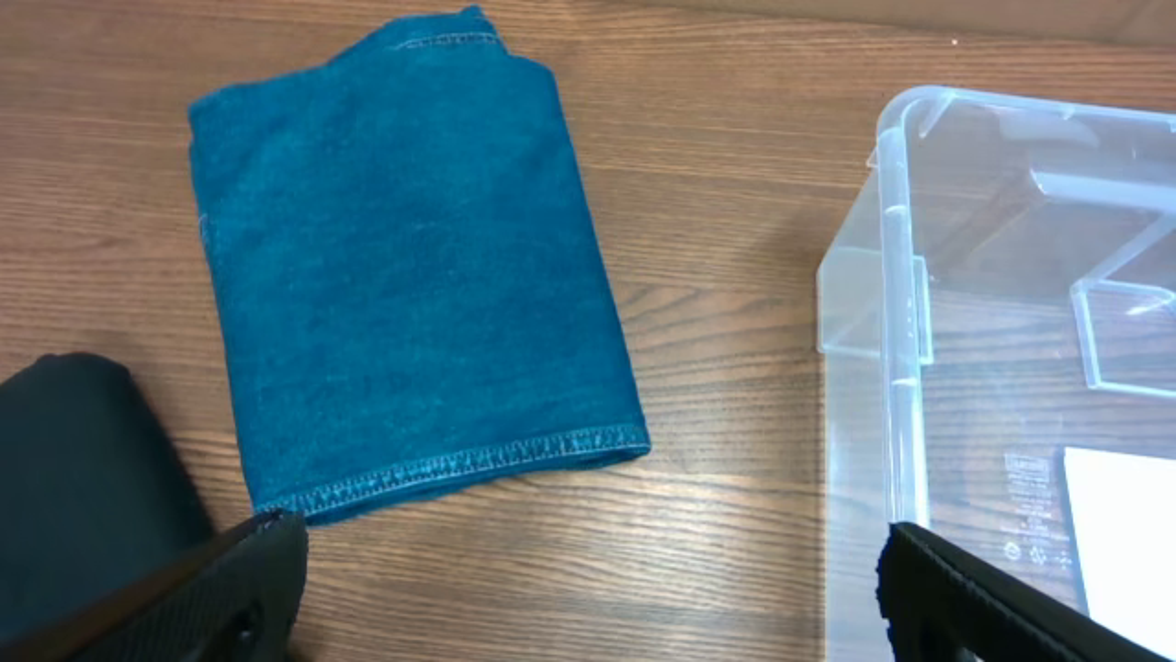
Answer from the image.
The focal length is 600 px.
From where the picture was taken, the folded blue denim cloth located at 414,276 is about 33 cm away.
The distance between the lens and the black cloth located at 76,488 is 31 cm.
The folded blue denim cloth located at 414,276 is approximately 22 cm in width.
